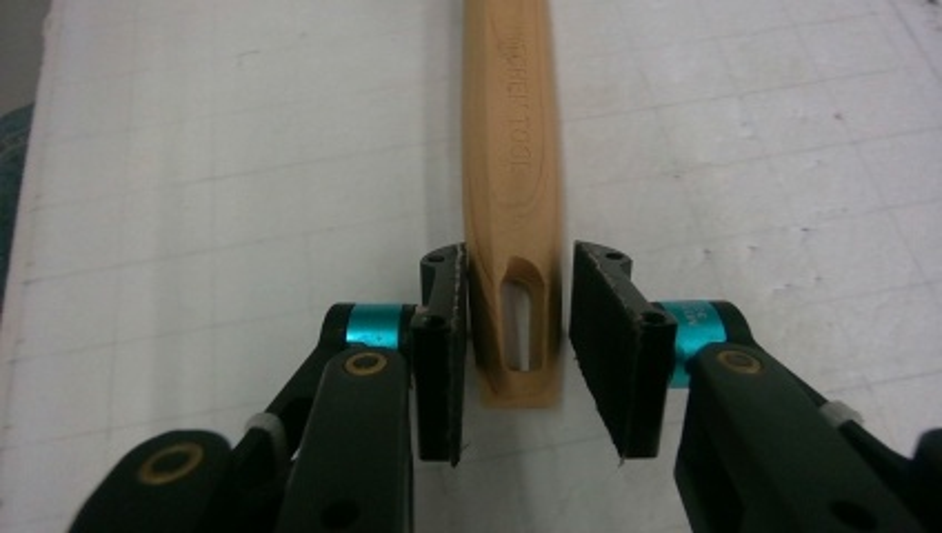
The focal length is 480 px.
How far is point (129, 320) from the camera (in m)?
0.113
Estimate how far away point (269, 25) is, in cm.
14.2
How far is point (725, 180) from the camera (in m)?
0.121
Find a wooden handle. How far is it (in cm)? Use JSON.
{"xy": [507, 127], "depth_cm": 9.8}
